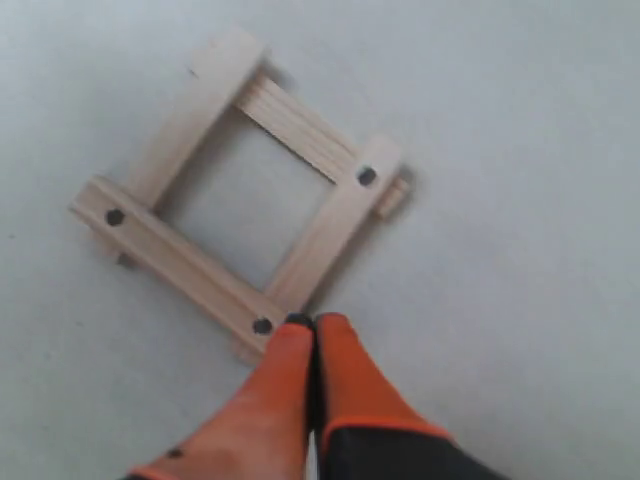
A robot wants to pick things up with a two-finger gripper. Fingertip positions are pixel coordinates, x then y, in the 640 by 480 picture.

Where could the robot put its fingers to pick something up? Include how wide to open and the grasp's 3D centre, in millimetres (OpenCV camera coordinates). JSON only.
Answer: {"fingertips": [[142, 117], [218, 175]], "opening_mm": 41, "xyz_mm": [-59, -31, 212]}

